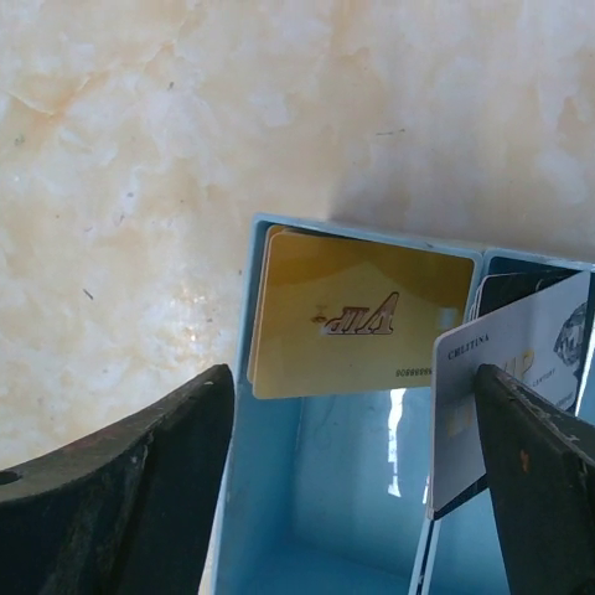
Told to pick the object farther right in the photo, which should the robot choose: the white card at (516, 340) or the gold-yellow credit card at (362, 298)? The white card.
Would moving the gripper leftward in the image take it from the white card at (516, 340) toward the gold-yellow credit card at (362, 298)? Yes.
